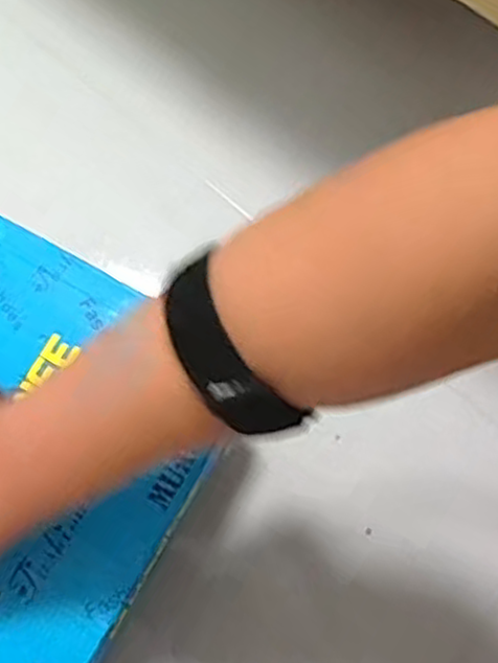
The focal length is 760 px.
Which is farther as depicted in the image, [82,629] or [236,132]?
[236,132]

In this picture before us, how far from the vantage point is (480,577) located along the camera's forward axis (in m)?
0.519

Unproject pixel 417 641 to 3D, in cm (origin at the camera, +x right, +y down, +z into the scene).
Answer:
(10.3, 19.4, 49.9)

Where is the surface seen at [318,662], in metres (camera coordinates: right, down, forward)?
(0.041, 0.205, 0.486)

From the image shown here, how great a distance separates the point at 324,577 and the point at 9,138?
0.415 m

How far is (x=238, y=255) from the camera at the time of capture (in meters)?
0.267

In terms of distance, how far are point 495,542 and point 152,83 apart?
1.379 ft

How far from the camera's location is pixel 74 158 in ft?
1.988

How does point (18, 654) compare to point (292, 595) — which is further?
point (292, 595)

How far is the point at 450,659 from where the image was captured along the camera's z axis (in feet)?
1.640

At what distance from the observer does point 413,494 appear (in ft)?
1.714

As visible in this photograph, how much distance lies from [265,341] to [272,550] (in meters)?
0.278

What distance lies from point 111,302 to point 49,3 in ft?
1.105

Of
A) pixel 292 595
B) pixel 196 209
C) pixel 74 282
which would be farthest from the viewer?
pixel 196 209

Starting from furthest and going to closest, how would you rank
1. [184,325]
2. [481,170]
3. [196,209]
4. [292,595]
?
1. [196,209]
2. [292,595]
3. [184,325]
4. [481,170]

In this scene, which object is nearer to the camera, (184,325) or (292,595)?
(184,325)

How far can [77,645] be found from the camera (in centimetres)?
37.5

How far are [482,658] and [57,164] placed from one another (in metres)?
0.465

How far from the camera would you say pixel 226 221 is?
1.902ft

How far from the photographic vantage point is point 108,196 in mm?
598

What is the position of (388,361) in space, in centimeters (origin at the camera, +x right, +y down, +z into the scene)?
(4.5, 1.0, 26.0)

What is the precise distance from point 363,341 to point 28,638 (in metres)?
0.242

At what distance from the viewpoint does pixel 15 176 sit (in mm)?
604
